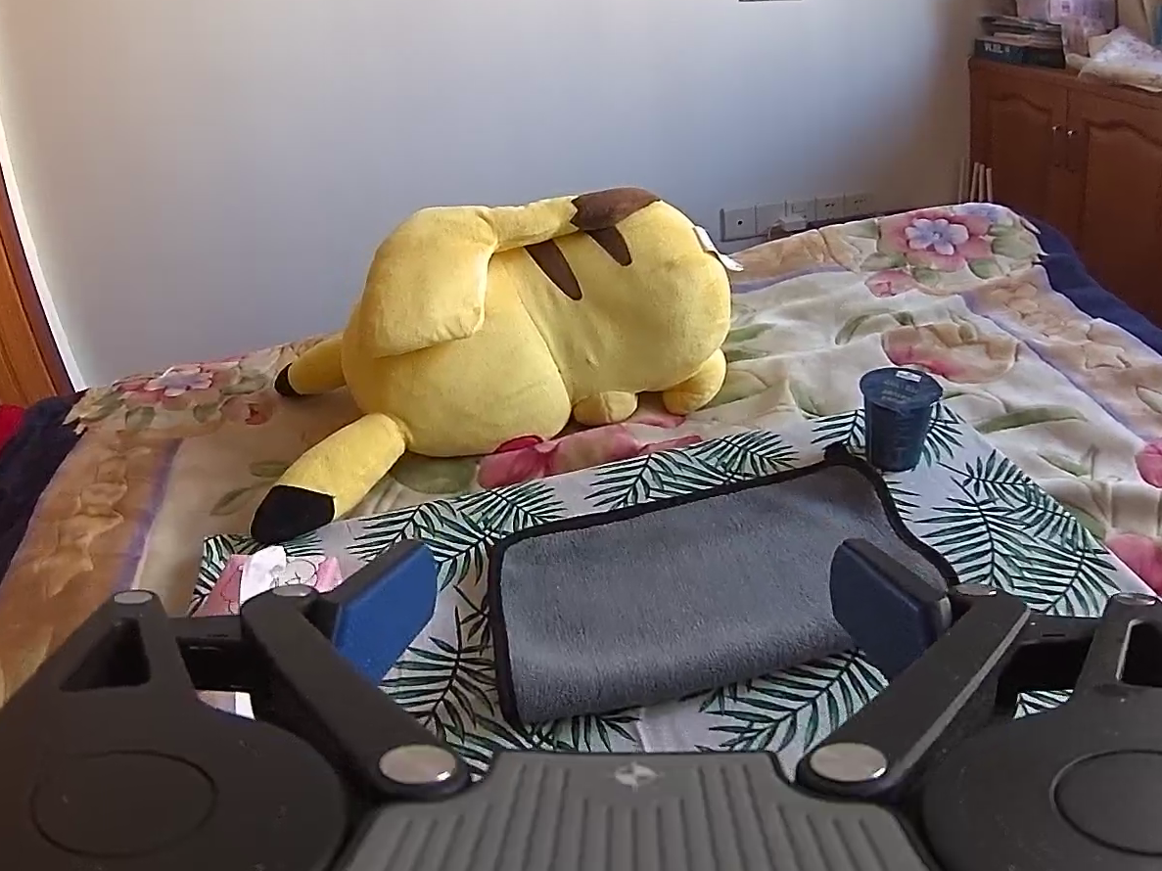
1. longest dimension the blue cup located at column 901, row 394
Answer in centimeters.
I'd put the blue cup located at column 901, row 394 at 8.6cm.
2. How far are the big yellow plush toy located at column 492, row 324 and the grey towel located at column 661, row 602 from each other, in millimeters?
About 311mm.
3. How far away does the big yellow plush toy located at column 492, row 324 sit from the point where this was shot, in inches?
Around 25.7in.
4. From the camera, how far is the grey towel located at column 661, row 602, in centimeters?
Roughly 46.3cm from the viewpoint.
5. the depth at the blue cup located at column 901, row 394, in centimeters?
It's roughly 56.5cm from the lens.
